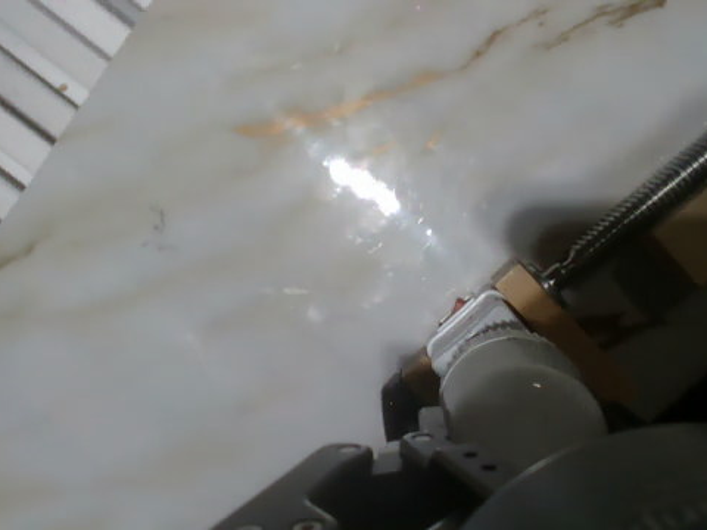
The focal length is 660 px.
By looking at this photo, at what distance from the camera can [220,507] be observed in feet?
1.059

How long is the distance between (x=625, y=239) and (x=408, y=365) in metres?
0.108

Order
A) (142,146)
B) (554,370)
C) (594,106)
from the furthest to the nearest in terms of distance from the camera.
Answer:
(142,146), (594,106), (554,370)

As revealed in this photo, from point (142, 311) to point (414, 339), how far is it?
128 millimetres

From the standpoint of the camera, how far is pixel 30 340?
12.92 inches

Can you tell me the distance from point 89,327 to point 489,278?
0.188 meters

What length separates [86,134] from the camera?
317 millimetres

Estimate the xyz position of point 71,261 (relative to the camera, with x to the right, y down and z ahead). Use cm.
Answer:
(-13.1, -0.2, 32.3)

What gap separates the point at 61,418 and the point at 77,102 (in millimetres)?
148

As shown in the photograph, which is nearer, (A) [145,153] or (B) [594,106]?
(B) [594,106]

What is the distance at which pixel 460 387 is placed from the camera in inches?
7.84

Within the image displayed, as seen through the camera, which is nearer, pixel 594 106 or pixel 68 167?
pixel 594 106

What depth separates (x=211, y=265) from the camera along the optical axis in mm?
314

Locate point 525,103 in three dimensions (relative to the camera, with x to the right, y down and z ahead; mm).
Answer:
(76, -72, 291)

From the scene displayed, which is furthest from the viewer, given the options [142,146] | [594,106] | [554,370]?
[142,146]

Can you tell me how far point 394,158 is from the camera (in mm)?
300

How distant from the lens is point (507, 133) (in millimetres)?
293

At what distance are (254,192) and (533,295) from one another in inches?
5.27

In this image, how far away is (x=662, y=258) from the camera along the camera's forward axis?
0.275 meters

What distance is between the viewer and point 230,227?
31.2 cm

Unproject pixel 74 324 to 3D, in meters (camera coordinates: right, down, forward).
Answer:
(-0.130, 0.028, 0.325)

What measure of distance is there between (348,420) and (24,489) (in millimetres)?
161

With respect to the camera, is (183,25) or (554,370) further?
(183,25)
